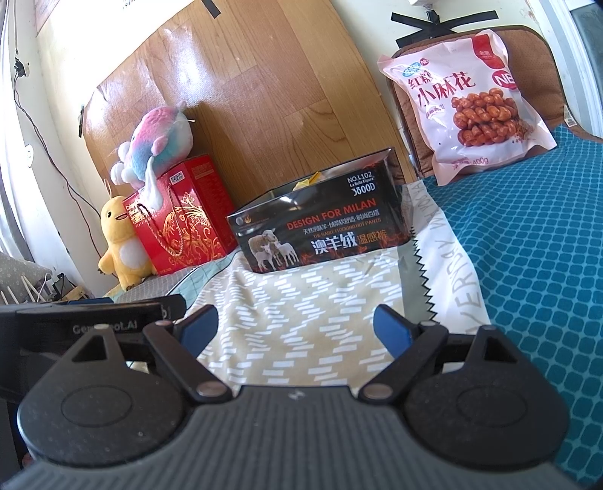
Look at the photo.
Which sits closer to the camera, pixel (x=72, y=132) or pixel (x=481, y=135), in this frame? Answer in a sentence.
Pretty sure it's pixel (x=481, y=135).
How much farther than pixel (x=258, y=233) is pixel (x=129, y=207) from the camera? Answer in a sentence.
That's about 0.206m.
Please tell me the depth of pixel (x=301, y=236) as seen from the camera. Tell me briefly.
Somewhere near 0.297m.
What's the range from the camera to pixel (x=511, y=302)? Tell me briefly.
0.127m from the camera.
